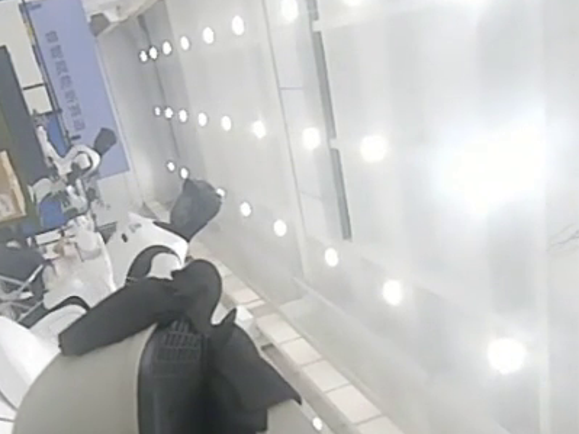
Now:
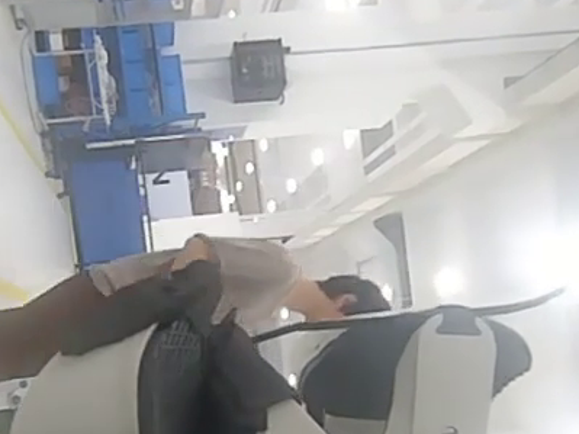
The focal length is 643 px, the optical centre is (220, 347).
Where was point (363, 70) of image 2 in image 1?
out of view
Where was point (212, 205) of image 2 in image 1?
out of view
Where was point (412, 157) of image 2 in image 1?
out of view
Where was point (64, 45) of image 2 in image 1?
out of view
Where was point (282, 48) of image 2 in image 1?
out of view
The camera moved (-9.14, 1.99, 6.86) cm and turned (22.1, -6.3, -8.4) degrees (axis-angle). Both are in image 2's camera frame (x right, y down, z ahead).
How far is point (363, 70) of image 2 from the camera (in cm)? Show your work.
Match in image 1: out of view, so can't triangulate
Depth by eye ≈ 757.7 cm
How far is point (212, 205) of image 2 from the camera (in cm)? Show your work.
Match in image 1: out of view, so can't triangulate
Depth by eye ≈ 973.3 cm
